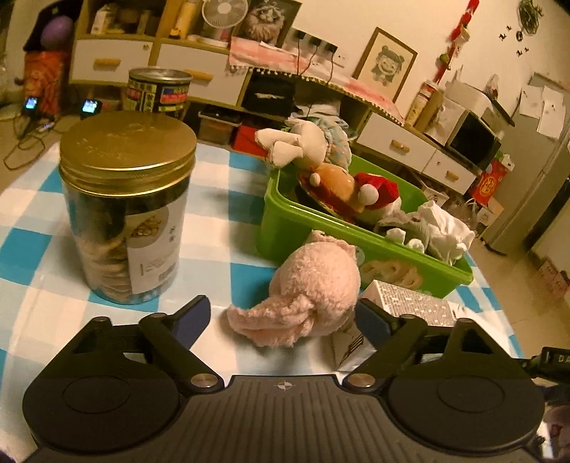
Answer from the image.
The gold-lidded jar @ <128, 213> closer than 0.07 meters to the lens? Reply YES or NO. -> NO
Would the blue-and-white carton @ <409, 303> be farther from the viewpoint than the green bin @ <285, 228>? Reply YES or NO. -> NO
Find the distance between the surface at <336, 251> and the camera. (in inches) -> I'd say 6.9 inches.
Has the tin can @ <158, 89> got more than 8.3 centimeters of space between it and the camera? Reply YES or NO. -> YES
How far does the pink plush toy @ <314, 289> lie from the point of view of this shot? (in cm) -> That's 14.5 centimeters.
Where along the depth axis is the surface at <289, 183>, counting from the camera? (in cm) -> 27.7 centimeters from the camera.
